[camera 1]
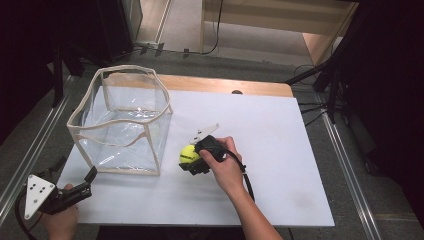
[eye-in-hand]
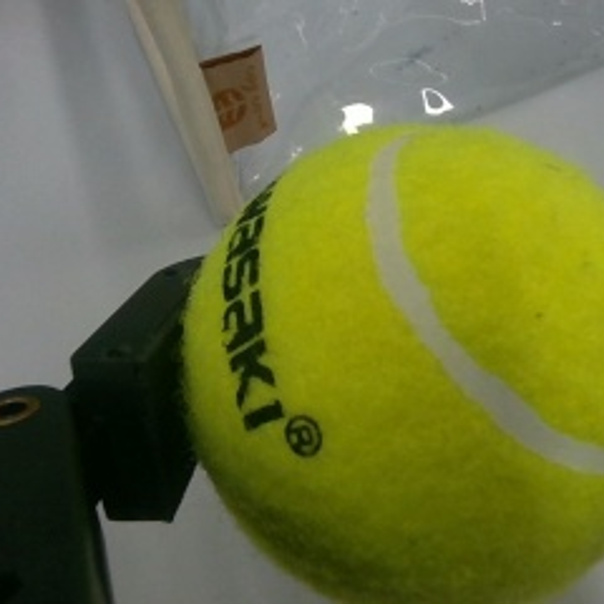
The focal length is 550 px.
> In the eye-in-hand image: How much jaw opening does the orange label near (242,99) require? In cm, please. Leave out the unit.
1.5
